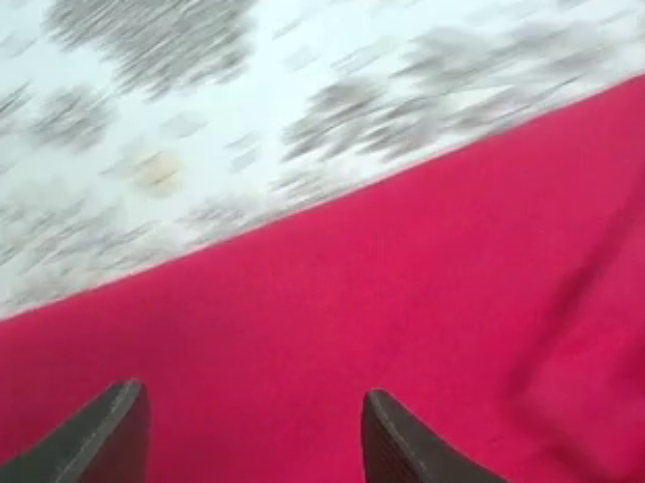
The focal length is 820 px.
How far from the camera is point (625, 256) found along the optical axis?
24.6 cm

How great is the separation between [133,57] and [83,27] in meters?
0.02

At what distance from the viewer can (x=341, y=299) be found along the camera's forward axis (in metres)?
0.23

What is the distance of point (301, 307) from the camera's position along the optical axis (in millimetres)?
225

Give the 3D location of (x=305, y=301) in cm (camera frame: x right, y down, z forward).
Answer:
(-0.5, 1.7, 22.6)

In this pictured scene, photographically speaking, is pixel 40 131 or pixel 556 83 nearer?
pixel 40 131

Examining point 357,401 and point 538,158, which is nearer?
point 357,401

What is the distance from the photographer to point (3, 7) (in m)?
0.23

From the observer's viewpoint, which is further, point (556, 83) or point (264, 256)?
point (556, 83)

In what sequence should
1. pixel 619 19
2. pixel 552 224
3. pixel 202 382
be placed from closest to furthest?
1. pixel 202 382
2. pixel 552 224
3. pixel 619 19

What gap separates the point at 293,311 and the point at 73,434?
0.12 meters

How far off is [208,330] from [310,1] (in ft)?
0.33

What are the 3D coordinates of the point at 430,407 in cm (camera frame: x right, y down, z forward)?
(3.0, 4.7, 22.8)

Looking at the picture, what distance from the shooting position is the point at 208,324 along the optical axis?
0.722 feet

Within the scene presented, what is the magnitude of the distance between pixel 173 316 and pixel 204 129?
54 millimetres

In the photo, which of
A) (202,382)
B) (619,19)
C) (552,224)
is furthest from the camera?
(619,19)

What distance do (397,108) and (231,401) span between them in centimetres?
9.8

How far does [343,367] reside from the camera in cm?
22.5

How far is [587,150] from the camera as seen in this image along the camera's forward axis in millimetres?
249

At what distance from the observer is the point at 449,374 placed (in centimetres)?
23.1

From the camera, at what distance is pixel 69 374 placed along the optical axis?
210 millimetres

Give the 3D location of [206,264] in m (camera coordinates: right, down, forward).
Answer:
(-0.032, 0.006, 0.225)

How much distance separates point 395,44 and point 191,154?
0.227 ft
